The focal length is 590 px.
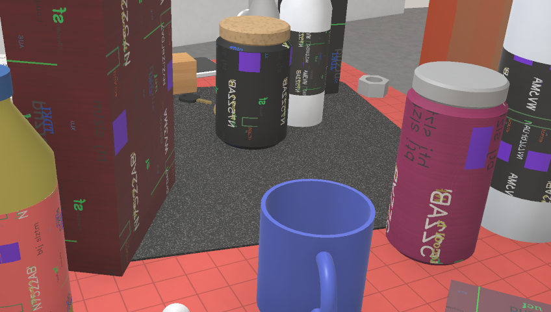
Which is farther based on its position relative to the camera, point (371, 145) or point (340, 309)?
point (371, 145)

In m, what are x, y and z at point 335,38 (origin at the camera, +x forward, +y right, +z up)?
(0.793, 0.080, 0.158)

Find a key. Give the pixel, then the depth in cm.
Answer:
(192, 99), 77.1 cm

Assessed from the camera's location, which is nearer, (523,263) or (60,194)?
(60,194)

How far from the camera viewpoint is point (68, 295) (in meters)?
0.381

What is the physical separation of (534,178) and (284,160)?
24.9 cm

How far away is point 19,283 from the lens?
341 millimetres

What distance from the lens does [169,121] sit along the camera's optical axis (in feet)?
1.749

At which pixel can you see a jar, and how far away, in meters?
(253, 81), 0.609 meters

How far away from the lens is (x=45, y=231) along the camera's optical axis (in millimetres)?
342

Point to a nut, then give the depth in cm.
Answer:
(373, 86), 82.1 cm

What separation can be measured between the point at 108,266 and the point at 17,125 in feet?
0.490

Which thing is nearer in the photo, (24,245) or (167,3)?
(24,245)

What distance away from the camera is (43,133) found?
39.3cm

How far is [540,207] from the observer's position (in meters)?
0.494

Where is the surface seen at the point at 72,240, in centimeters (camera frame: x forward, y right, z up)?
(42.8, -14.7, -6.1)

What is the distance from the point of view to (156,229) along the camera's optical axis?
0.497 metres

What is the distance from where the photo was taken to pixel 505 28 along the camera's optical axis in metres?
0.969

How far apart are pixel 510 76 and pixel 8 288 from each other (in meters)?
0.394

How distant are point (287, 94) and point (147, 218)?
0.227 meters
